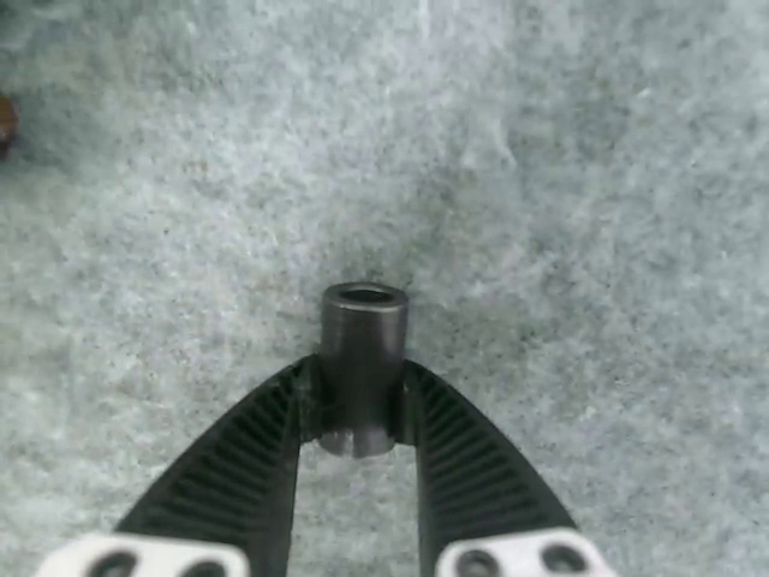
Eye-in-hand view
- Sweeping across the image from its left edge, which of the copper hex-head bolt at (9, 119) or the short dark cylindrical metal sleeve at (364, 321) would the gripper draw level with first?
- the copper hex-head bolt
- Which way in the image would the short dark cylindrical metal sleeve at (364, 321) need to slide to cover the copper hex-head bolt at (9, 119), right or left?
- left
